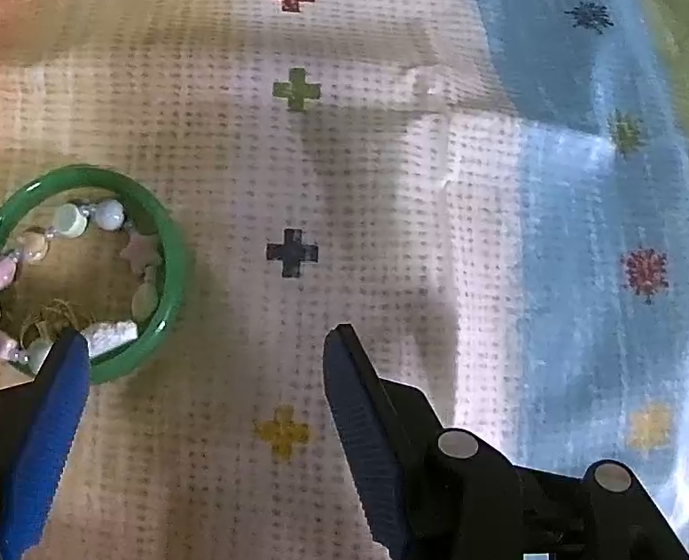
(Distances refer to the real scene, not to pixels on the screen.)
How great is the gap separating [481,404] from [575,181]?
9.2 centimetres

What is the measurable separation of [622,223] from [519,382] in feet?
0.26

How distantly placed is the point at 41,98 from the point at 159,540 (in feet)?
0.51

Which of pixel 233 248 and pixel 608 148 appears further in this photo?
pixel 608 148

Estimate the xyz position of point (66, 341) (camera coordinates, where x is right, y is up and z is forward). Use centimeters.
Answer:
(-5.7, -1.4, 10.3)

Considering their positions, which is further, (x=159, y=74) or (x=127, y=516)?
(x=159, y=74)

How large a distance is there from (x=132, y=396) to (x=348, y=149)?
0.11 metres

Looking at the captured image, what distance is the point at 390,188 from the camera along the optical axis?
0.586 ft

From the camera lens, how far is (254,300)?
0.549 ft

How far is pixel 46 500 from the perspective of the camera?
7.8 centimetres

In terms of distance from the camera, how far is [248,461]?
15.3 cm

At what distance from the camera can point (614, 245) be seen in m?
0.20

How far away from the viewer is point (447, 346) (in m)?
0.17

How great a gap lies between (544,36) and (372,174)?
4.50 inches

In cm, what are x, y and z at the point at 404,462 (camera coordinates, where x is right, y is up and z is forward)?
(1.1, -2.9, 8.5)

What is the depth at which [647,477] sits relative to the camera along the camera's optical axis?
17.9cm

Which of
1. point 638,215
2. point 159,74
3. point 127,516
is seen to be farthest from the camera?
point 638,215

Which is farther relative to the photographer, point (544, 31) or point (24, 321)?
point (544, 31)

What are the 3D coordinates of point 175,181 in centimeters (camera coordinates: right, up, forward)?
(-5.6, 3.3, 17.3)

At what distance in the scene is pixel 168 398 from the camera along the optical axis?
0.514ft

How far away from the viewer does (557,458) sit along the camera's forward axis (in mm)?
174

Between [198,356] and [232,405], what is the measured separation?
0.02m

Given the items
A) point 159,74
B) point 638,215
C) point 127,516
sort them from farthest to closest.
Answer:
point 638,215 > point 159,74 > point 127,516
